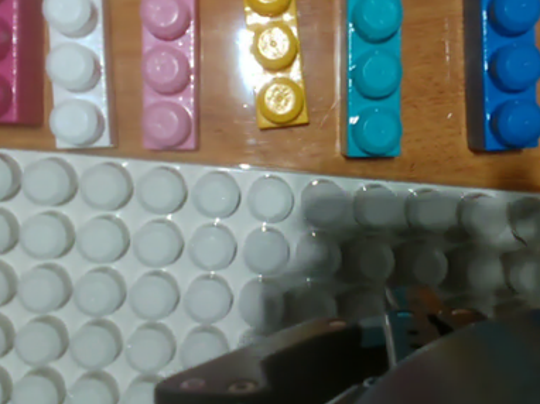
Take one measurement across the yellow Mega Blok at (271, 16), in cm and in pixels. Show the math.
True size ≈ 3.0 cm
Endpoints: (246, 20), (295, 14)
Size in the image = √((295 − 246)² + (20 − 14)²) = 49 px
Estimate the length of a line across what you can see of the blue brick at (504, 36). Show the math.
True size ≈ 4.0 cm
Endpoints: (466, 38), (535, 36)
Size in the image = √((535 − 466)² + (38 − 36)²) = 69 px
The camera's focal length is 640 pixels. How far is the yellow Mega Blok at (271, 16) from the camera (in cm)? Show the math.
Distance = focal length × true size ÷ size in the image = 640 × 3.0 ÷ 49 = 39.2 cm
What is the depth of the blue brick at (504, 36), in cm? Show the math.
Distance = focal length × true size ÷ size in the image = 640 × 4.0 ÷ 69 = 37.1 cm
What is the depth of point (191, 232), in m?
0.383
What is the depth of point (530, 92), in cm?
36.9
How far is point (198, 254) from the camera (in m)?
0.375
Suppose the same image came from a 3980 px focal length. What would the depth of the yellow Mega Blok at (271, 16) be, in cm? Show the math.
Distance = focal length × true size ÷ size in the image = 3980 × 3.0 ÷ 49 = 243.7 cm
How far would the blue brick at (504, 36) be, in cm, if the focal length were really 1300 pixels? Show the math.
Distance = focal length × true size ÷ size in the image = 1300 × 4.0 ÷ 69 = 75.4 cm
